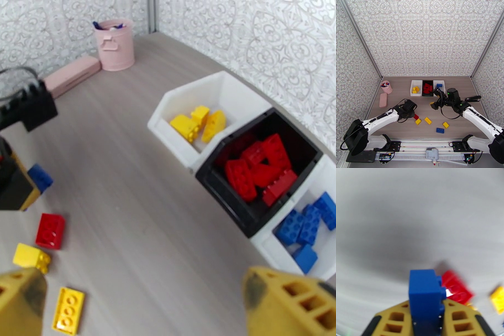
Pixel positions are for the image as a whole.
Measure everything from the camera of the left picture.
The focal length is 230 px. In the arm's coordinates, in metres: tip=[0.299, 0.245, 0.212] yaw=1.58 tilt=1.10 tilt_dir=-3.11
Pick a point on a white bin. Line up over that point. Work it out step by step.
White bin: at (165, 118)
Where the gripper would land: (156, 303)
Gap right in the image ~ 0.023 m
Gap up in the image ~ 0.281 m
Image right, in the arm's axes = (cos(yaw), sin(yaw)) = (cos(1.58), sin(1.58)) = (-0.009, 1.000)
Image up, in the arm's axes = (-sin(yaw), cos(yaw)) = (-1.000, -0.009)
Move = gap right * image right + gap up * image up = 0.023 * (-0.009, 1.000) + 0.281 * (-1.000, -0.009) = (-0.281, 0.020) m
Goal = tip + move = (0.299, 0.245) + (-0.281, 0.020) = (0.018, 0.265) m
Distance to move = sqrt((-0.281)**2 + 0.020**2) = 0.282 m
Lined up to begin with (within 0.02 m)? 0.282 >= 0.02, so no
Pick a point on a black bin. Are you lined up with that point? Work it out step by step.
Black bin: at (226, 193)
Where the gripper would land: (156, 303)
Gap right in the image ~ 0.097 m
Gap up in the image ~ 0.134 m
Image right, in the arm's axes = (cos(yaw), sin(yaw)) = (cos(1.58), sin(1.58)) = (-0.009, 1.000)
Image up, in the arm's axes = (-sin(yaw), cos(yaw)) = (-1.000, -0.009)
Move = gap right * image right + gap up * image up = 0.097 * (-0.009, 1.000) + 0.134 * (-1.000, -0.009) = (-0.135, 0.096) m
Goal = tip + move = (0.299, 0.245) + (-0.135, 0.096) = (0.164, 0.341) m
Distance to move = sqrt((-0.135)**2 + 0.096**2) = 0.166 m
Lined up (within 0.02 m)? 0.166 >= 0.02, so no
